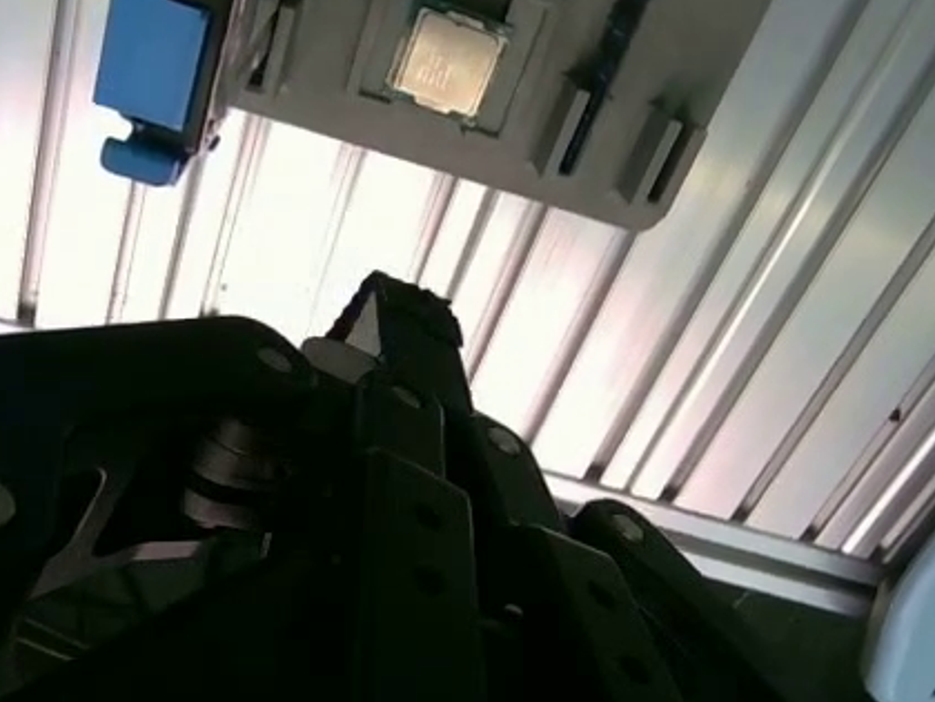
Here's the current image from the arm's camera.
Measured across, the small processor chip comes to 0.033 m.
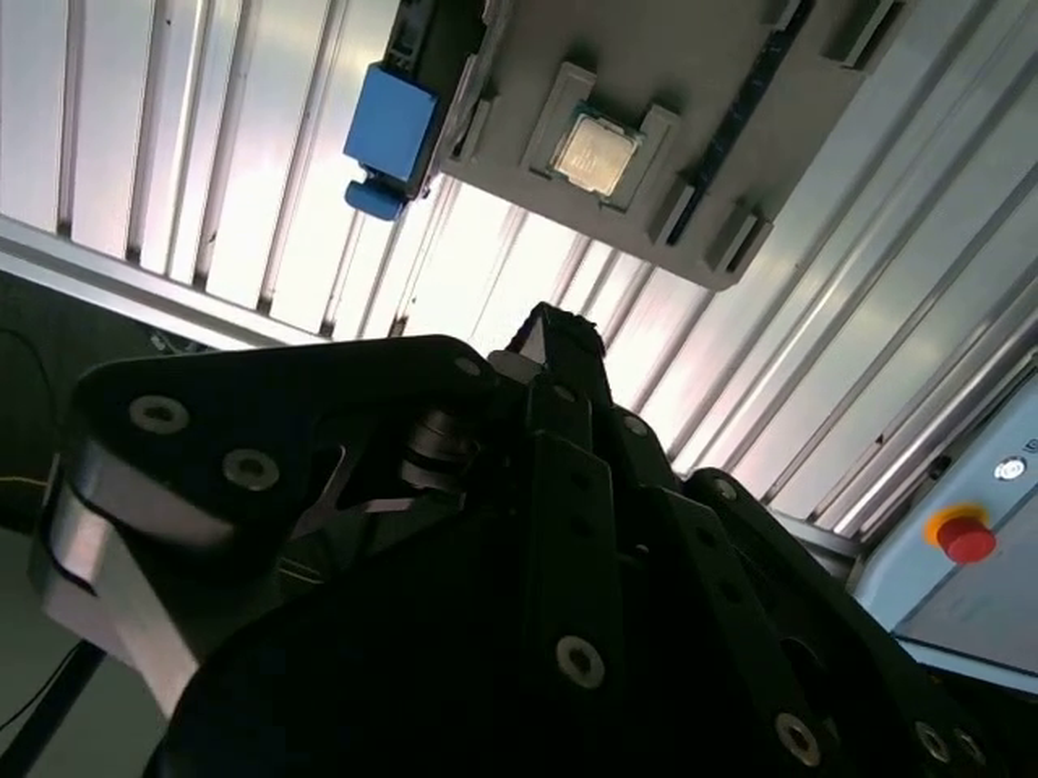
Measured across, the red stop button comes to 0.029 m.
